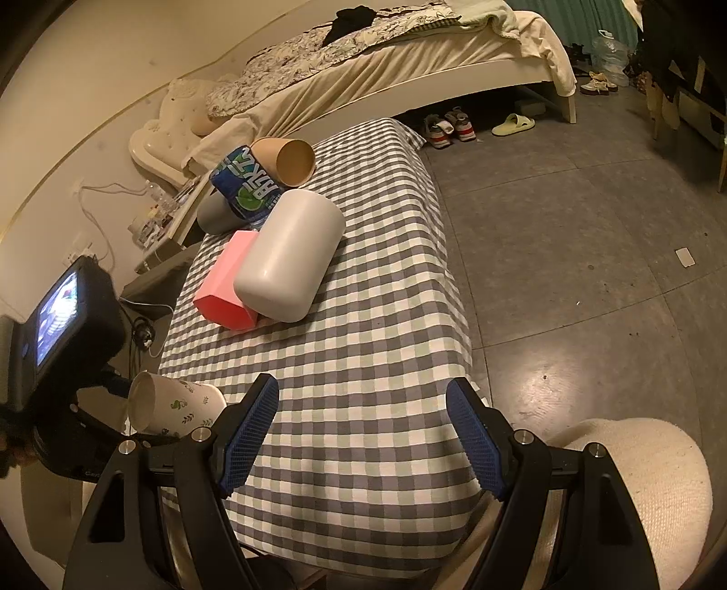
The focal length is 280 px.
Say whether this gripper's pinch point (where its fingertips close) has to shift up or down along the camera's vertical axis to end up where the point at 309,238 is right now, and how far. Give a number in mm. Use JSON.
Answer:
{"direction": "up", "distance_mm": 89}

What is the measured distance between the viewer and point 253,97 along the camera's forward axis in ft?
3.422

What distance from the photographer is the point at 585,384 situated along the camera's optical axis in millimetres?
479

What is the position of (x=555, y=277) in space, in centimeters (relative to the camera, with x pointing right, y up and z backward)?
(52.4, 7.4, -63.4)

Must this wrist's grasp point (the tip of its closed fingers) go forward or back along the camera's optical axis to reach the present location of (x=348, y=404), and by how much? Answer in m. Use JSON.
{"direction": "forward", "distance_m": 0.052}

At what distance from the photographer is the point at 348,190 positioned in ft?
1.028

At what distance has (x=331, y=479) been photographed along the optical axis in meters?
0.158

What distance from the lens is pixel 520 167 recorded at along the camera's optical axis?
879mm

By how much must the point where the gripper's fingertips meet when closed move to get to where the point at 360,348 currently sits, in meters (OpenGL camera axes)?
(-0.003, 0.005, -0.071)

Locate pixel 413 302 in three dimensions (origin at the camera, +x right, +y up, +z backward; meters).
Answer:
(0.036, 0.001, -0.198)

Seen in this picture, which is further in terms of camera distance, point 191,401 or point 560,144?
point 560,144

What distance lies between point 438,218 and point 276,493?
0.312 meters

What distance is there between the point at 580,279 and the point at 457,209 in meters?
0.486

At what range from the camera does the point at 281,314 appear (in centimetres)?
22.1

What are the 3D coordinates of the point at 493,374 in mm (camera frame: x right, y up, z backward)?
(311, -166, -606)

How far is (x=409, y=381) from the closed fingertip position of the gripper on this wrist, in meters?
0.052

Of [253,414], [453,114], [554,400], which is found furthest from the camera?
[453,114]

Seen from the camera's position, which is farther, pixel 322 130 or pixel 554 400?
pixel 322 130

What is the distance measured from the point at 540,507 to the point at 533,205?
38.48 inches

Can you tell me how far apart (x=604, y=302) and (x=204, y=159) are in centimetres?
173.2

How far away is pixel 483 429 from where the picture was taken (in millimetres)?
77

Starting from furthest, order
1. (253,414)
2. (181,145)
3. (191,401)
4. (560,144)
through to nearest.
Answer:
(181,145)
(560,144)
(191,401)
(253,414)

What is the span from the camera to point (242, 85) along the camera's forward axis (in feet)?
3.616

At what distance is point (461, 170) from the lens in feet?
3.278

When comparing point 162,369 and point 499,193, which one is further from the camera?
point 499,193

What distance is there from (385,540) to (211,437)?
12.7cm

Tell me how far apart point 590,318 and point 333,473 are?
709 millimetres
